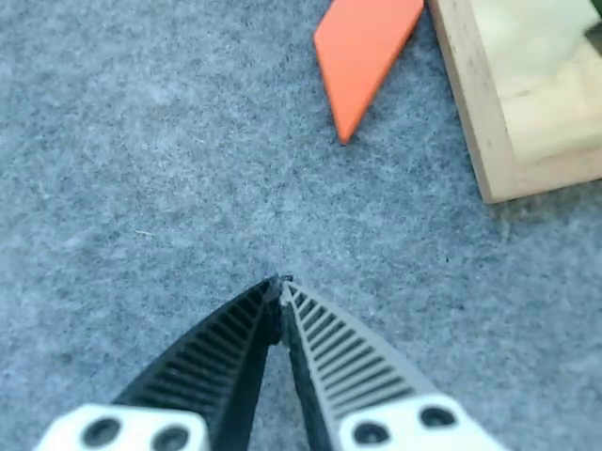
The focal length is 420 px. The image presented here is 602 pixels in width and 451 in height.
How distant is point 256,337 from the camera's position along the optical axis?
106 millimetres

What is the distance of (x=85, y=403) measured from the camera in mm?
137

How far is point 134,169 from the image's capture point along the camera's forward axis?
142mm

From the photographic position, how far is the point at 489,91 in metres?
0.124

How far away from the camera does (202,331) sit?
0.101 metres

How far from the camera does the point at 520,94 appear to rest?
0.412 ft

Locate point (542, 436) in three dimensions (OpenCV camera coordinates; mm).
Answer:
(68, 60, 120)

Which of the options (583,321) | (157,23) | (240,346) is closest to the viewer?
(240,346)

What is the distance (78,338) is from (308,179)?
91 millimetres

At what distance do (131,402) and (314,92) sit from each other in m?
0.102

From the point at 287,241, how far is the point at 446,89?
0.225ft

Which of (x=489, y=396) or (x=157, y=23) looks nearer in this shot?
(x=489, y=396)

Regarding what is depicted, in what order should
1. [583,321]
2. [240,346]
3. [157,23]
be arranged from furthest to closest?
[157,23], [583,321], [240,346]

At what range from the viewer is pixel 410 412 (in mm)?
74

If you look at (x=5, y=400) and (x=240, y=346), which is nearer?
(x=240, y=346)

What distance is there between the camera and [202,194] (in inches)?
5.45

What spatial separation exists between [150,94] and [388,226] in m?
0.090

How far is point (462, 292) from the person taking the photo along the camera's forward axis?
12.6cm

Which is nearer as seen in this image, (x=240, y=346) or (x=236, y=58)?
(x=240, y=346)

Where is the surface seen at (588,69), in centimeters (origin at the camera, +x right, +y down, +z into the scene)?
(8.5, -4.6, 12.5)

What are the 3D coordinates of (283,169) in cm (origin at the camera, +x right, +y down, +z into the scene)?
(-0.6, -1.8, 13.6)

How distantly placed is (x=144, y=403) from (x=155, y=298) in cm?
6.1
